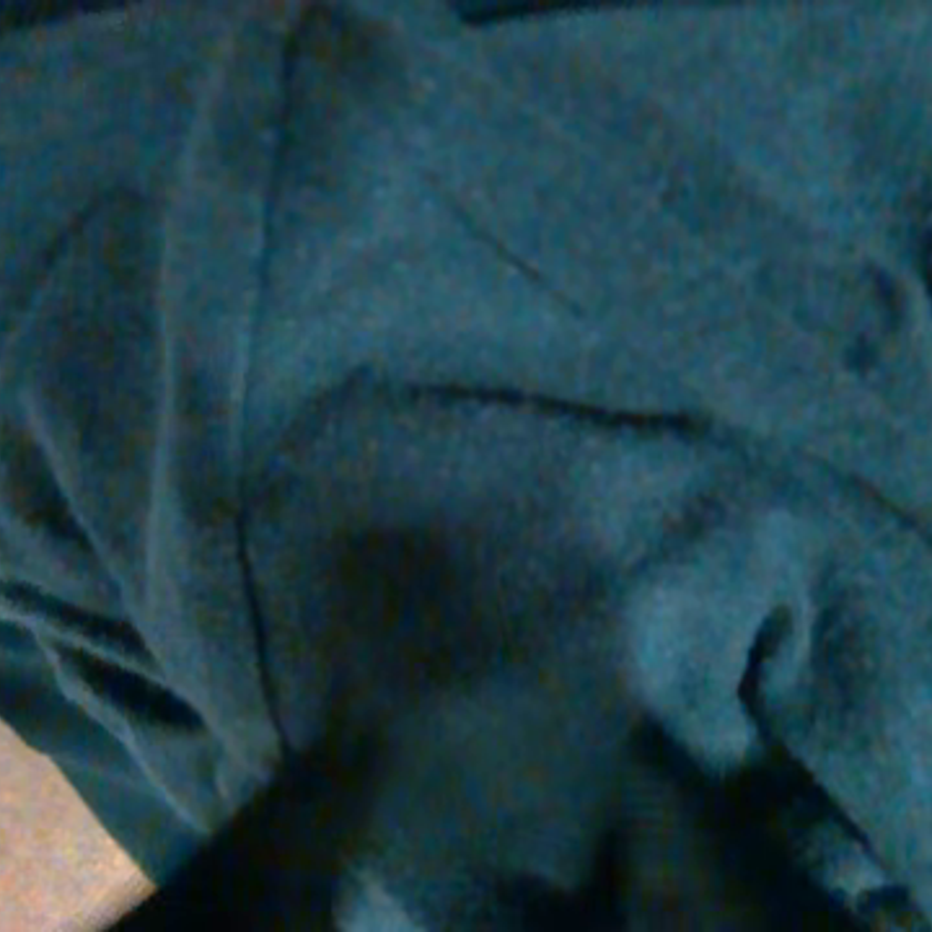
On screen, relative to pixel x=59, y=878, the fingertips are higher.
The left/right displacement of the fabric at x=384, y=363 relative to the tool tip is 1.4 cm to the left.
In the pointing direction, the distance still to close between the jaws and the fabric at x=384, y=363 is 3.5 cm.
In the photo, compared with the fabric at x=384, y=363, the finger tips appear lower.
